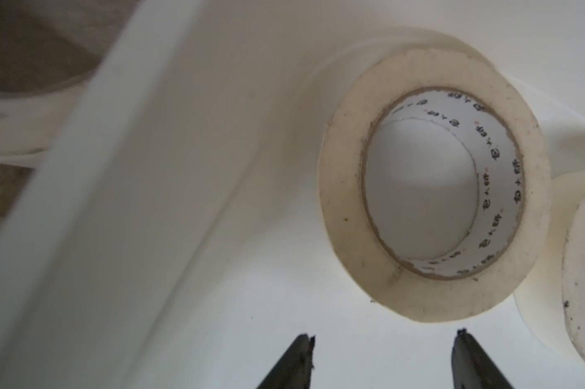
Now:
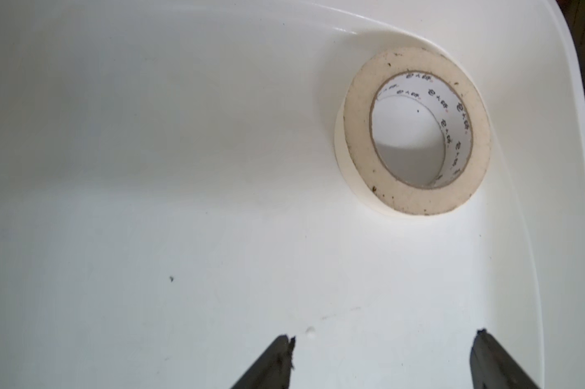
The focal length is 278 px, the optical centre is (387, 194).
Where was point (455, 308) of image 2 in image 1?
out of view
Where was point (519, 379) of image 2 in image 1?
on the gripper
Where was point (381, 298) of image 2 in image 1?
out of view
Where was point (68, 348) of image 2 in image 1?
out of view
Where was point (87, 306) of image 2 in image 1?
[250, 374]
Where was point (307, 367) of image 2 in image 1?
out of view
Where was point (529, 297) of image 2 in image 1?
out of view
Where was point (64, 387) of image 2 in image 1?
out of view
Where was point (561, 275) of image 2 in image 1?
out of view
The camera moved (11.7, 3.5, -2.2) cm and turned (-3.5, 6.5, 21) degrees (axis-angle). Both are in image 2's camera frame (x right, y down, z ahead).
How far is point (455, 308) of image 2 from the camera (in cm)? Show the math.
Match in image 1: out of view, so can't triangulate
Depth by eye ≈ 22.7 cm
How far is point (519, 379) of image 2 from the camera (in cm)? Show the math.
Match in image 1: it moves with the camera, so can't triangulate
Depth by eye ≈ 7.3 cm
